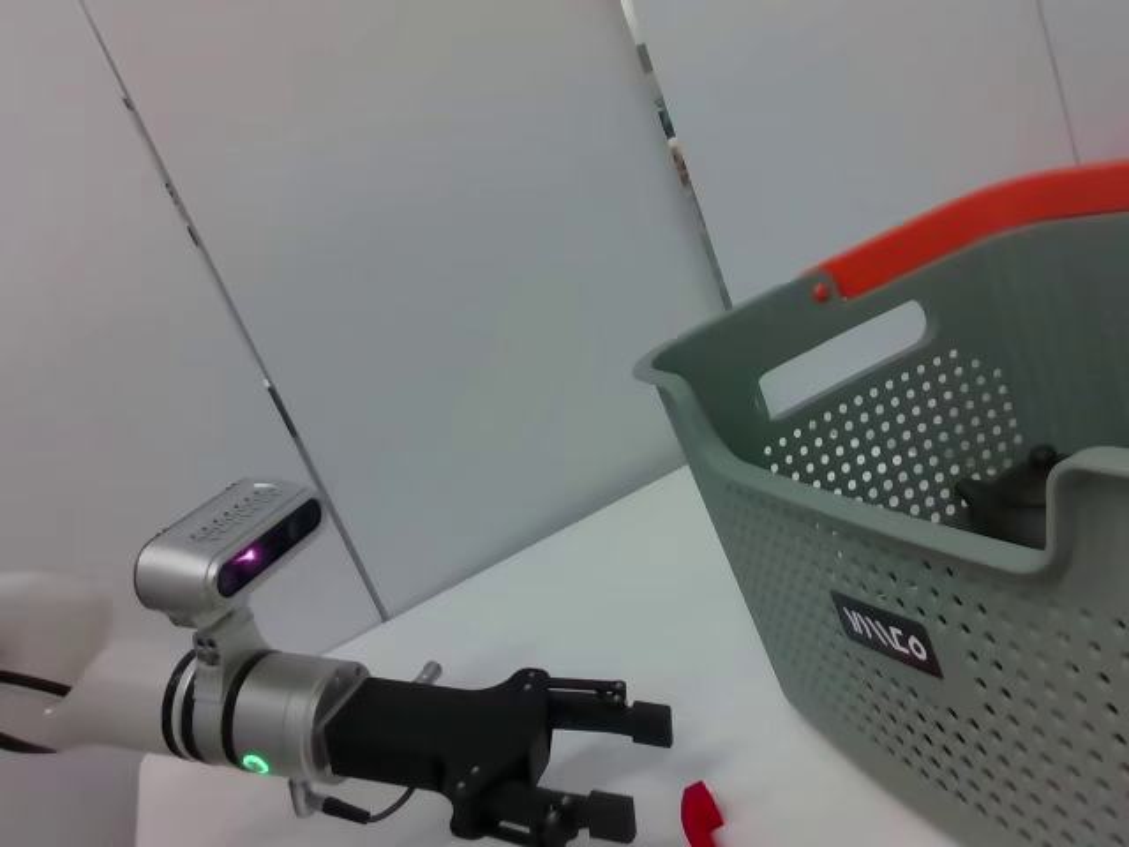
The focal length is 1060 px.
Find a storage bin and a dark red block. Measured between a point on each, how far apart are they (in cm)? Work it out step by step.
Storage bin: pixel (988, 584), depth: about 31.7 cm
Dark red block: pixel (704, 814), depth: about 48.1 cm
Gap in the image plane: about 14.2 cm
Depth gap = 48.1 - 31.7 = 16.4 cm
Total distance = sqrt(gap in the image plane^2 + depth gap^2) = sqrt(14.2^2 + 16.4^2) = 21.7 cm
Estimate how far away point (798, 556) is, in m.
0.428
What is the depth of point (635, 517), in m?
0.870
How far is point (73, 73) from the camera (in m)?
0.761
